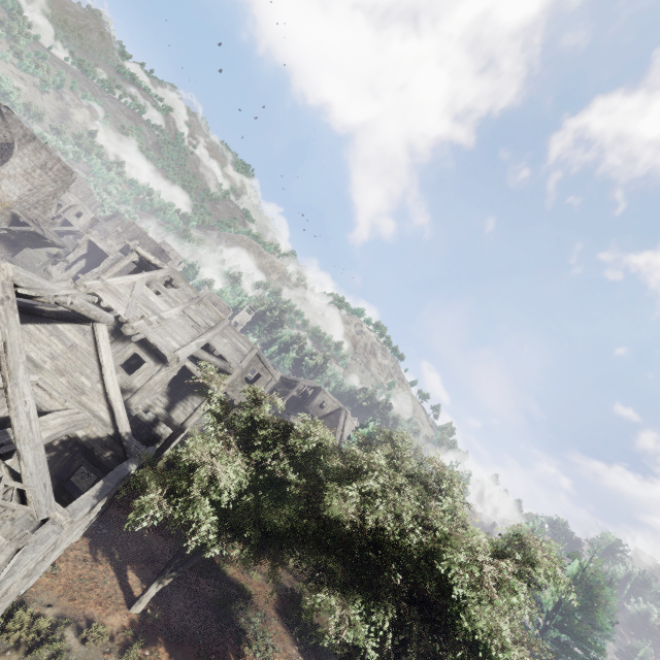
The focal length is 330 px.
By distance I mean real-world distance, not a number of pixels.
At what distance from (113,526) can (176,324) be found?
899 centimetres

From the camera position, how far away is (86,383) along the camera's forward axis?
450 inches

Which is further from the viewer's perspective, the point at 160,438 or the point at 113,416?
the point at 160,438

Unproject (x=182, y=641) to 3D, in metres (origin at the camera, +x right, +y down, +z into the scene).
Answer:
(-4.35, 9.17, 9.70)

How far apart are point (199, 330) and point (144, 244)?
1493 inches

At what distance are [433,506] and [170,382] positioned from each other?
1593 cm

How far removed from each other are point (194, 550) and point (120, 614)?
16.8ft

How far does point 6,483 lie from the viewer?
6.17m

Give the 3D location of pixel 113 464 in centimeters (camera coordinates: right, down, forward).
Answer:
(-739, 460, 1128)

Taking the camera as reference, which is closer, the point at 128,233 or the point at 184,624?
the point at 184,624

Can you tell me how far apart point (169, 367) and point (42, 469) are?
28.0 feet

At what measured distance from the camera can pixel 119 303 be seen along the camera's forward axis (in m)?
14.9

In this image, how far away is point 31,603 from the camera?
871cm

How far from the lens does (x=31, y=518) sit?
6.84 metres

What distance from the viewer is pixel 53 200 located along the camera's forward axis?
29062 mm

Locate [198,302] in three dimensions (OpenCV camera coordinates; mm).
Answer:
(-7888, -1639, 19797)

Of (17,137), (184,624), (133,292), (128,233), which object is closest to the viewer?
(184,624)

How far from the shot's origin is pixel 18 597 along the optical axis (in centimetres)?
866

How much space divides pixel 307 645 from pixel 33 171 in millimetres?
33595

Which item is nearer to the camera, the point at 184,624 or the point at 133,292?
the point at 184,624

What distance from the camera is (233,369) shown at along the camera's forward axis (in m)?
18.0

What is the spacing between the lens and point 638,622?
62.9 meters

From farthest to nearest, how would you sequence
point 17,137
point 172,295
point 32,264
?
point 32,264 → point 17,137 → point 172,295
